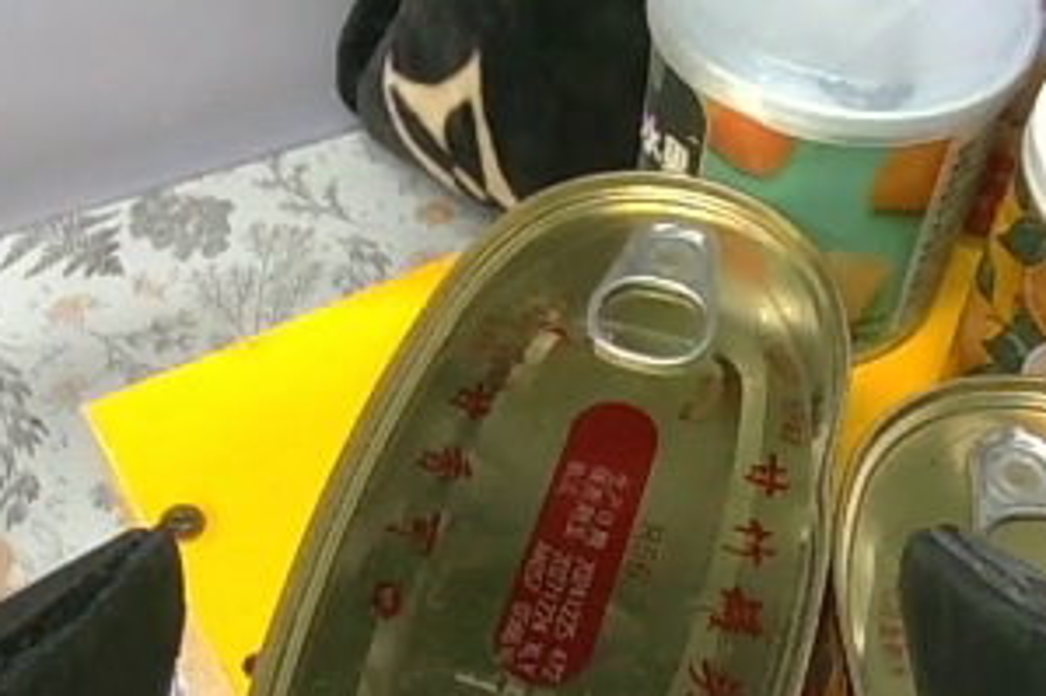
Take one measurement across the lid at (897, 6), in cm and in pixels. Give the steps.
Actual size ≈ 6.6 cm
Edges: (648, 6), (1037, 6)
Apparent size = 1037 - 648 = 389 px
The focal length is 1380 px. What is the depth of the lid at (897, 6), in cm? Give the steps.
Distance = focal length · actual size / apparent size = 1380 · 6.6 / 389 = 23.4 cm
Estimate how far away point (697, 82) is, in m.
0.230
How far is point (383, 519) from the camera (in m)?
0.197
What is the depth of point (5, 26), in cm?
73.7
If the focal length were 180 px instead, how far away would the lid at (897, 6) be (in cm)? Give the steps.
Distance = focal length · actual size / apparent size = 180 · 6.6 / 389 = 3.1 cm
